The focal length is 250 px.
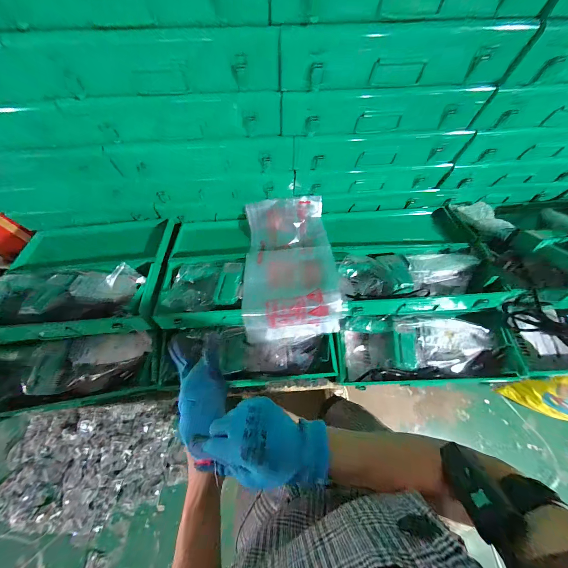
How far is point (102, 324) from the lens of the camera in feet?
1.776

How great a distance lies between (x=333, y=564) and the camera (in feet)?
0.592

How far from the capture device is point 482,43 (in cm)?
36.3

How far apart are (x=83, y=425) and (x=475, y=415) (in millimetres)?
1696

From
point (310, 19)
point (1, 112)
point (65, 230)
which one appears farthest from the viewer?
point (65, 230)

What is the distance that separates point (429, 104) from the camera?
435mm

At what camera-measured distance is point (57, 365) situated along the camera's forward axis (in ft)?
1.697

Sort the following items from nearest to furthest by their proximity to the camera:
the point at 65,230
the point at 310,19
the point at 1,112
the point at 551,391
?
the point at 310,19 < the point at 1,112 < the point at 65,230 < the point at 551,391

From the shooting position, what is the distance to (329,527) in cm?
21.1

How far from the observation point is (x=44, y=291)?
52.9 cm

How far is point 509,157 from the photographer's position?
54.7cm

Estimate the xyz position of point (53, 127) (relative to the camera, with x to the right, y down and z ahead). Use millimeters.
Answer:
(-416, -282, 457)

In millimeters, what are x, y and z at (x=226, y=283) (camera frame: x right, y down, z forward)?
(-120, -2, 529)

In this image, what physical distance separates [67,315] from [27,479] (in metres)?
1.059

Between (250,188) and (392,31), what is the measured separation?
1.198 feet

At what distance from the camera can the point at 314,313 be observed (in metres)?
0.493

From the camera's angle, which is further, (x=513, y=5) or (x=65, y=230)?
(x=65, y=230)

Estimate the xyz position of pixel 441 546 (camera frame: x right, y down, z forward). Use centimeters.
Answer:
(10.5, 17.5, 16.9)

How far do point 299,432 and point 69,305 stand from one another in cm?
54.3

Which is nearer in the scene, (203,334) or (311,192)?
(203,334)

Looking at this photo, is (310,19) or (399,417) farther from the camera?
(399,417)

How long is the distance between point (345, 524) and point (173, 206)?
66.0 cm

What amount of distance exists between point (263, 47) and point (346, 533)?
1.822 feet
